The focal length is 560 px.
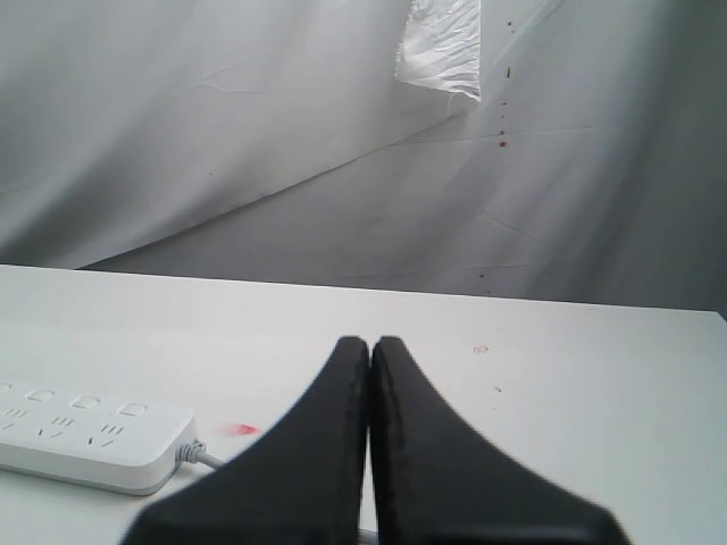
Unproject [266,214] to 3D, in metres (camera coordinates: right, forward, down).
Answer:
(-0.187, 1.089, -0.064)

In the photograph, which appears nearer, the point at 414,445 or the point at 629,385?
the point at 414,445

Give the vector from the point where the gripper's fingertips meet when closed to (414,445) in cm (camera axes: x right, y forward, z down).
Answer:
(0.5, -4.6, -0.8)

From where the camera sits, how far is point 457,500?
5.8cm

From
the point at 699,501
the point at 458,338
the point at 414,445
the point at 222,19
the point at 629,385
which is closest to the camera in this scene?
the point at 414,445

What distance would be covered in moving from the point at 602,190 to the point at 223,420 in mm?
827

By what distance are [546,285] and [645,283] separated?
18.5 centimetres

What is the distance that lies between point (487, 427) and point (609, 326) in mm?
258

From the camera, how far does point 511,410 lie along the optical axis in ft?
1.639

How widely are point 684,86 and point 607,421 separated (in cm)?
72.9

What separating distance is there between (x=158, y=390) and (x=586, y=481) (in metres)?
0.373

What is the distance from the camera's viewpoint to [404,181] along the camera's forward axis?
105.0 cm

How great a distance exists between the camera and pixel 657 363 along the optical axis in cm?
57.8

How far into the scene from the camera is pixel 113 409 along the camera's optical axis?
17.59 inches

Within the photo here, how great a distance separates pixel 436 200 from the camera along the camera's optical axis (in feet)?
3.474

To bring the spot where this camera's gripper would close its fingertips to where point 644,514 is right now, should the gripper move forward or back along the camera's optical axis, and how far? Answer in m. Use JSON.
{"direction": "forward", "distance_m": 0.267}

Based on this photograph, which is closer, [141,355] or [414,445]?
[414,445]

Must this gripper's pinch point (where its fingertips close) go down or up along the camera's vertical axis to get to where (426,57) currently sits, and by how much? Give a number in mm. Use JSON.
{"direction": "up", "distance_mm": 337}

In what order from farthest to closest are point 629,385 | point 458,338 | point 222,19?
point 222,19, point 458,338, point 629,385

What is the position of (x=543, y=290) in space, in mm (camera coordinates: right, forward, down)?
(358, 1110, 85)

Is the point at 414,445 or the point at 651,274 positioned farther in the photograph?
the point at 651,274

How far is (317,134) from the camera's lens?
40.55 inches

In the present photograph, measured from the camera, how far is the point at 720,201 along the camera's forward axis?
1032 millimetres

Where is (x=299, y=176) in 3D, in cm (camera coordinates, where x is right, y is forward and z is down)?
(-12.0, 105.9, -13.4)

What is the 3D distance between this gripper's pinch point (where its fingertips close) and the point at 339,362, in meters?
0.023

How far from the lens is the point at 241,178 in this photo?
1.067 m

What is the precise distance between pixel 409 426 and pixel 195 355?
540mm
